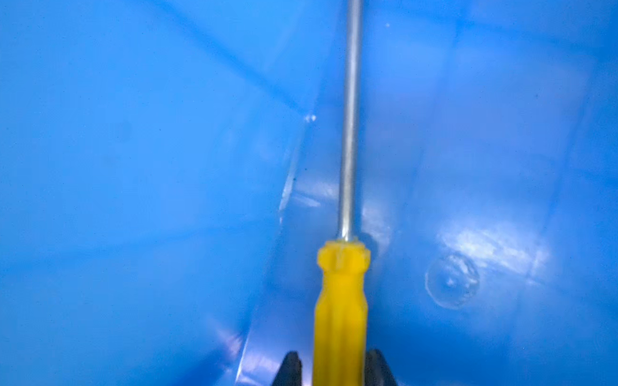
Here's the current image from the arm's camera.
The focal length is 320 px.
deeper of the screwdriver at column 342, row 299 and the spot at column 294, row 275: spot at column 294, row 275
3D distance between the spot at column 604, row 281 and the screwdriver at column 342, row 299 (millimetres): 82
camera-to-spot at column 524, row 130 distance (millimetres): 100
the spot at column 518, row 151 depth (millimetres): 100
